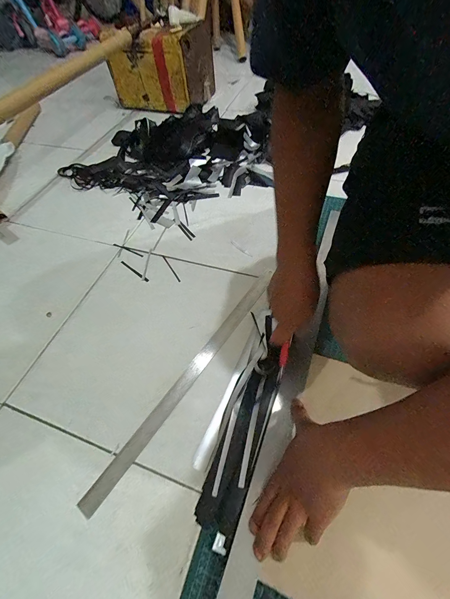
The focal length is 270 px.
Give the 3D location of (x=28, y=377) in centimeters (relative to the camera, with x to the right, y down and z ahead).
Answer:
(-36.5, 14.5, 49.3)

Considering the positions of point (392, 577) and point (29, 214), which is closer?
point (392, 577)

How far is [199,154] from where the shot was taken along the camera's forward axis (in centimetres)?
87.3

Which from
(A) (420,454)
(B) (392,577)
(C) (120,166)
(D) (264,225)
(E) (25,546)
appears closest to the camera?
(A) (420,454)

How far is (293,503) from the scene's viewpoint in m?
0.302

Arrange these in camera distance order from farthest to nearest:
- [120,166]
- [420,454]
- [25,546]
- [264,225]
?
[120,166], [264,225], [25,546], [420,454]

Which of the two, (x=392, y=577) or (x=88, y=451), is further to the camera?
(x=88, y=451)

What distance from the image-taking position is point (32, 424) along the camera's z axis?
0.446 metres

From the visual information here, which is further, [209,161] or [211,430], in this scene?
[209,161]

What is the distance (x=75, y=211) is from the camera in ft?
2.468

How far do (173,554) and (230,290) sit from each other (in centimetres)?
42.3

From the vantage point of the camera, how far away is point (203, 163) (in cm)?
84.1

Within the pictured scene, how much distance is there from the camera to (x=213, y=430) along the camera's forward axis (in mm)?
415

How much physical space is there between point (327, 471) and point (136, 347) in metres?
0.374

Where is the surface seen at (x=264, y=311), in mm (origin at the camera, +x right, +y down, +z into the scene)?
(79, 25, 530)

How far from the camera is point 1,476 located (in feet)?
1.350

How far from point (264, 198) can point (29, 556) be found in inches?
31.89

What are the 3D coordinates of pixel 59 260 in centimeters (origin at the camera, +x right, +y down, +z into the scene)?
(-41.0, -9.8, 65.7)

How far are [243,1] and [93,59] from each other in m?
1.137

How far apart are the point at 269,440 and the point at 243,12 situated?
201.0 centimetres

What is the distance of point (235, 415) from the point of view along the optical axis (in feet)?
1.364

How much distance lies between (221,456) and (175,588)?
15.2cm

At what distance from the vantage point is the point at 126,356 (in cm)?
50.3
